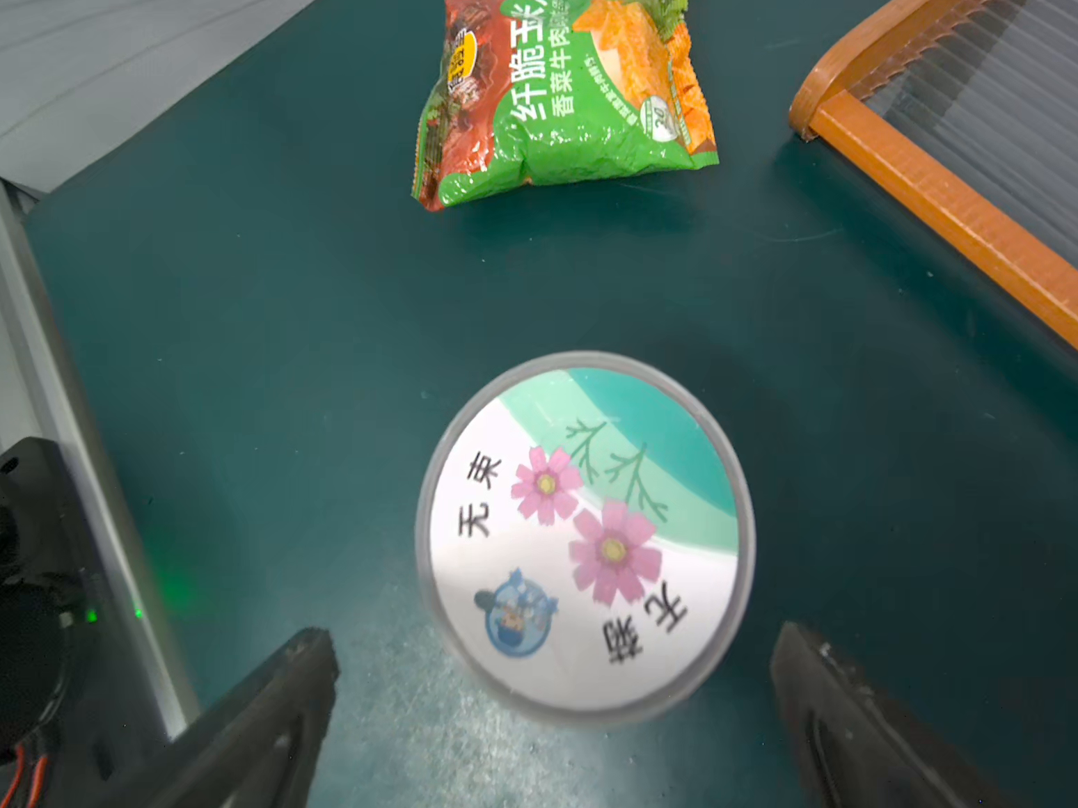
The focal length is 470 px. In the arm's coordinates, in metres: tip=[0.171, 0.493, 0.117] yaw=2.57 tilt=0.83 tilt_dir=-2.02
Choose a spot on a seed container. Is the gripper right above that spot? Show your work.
Seed container: pixel (588, 535)
Going straight down, the gripper lands at: (558, 650)
Error right in the image: about 0.007 m
Error up in the image: about 0.024 m
Image right, in the arm's axes = (cos(yaw), sin(yaw)) = (cos(2.57), sin(2.57)) = (-0.841, 0.541)
Image up, in the arm's axes = (-sin(yaw), cos(yaw)) = (-0.541, -0.841)
Move = error right * image right + error up * image up = 0.007 * (-0.841, 0.541) + 0.024 * (-0.541, -0.841) = (-0.019, -0.016) m
New position = tip + move = (0.171, 0.493) + (-0.019, -0.016) = (0.152, 0.477) m
Distance to move = sqrt((-0.019)^2 + (-0.016)^2) = 0.025 m
Lined up (within 0.02 m)? 0.025 >= 0.02, so no
